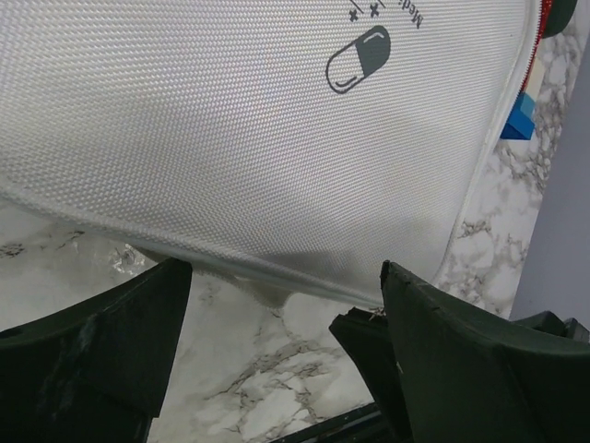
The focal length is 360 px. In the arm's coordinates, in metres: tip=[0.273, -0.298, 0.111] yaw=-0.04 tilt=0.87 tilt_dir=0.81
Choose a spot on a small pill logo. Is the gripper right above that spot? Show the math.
Small pill logo: pixel (365, 54)
Spot straight below the gripper: (276, 268)
Offset right in the image ≈ 0.046 m
Offset up in the image ≈ 0.088 m
Image right, in the arm's axes = (cos(yaw), sin(yaw)) = (cos(-0.04), sin(-0.04)) = (0.999, -0.040)
Image up, in the arm's axes = (-sin(yaw), cos(yaw)) = (0.040, 0.999)
Move = offset right · image right + offset up · image up = 0.046 · (0.999, -0.040) + 0.088 · (0.040, 0.999) = (0.049, 0.086) m
New position = tip + move = (0.273, -0.298) + (0.049, 0.086) = (0.322, -0.212) m
Distance to move = √(0.049² + 0.086²) = 0.099 m
Lined up (within 0.02 m)? 0.099 ≥ 0.02, so no
